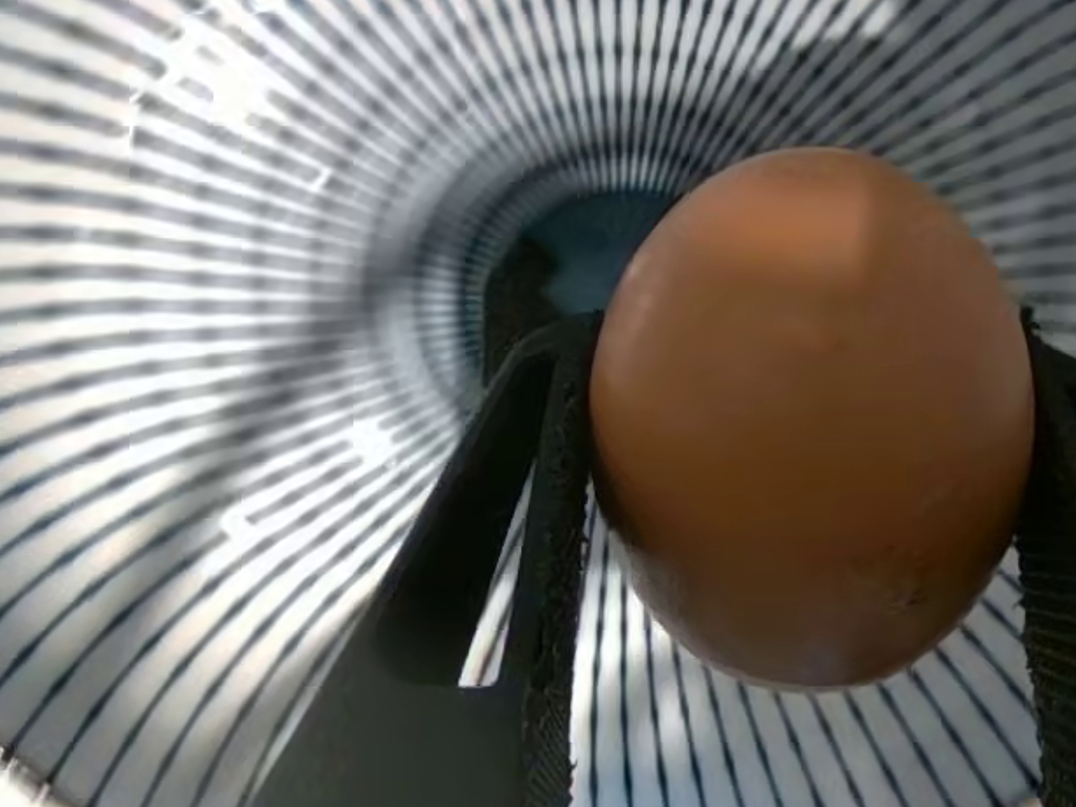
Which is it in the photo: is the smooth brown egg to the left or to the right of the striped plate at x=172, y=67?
right
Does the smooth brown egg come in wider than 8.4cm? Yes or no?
no
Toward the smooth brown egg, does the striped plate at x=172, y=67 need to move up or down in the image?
down
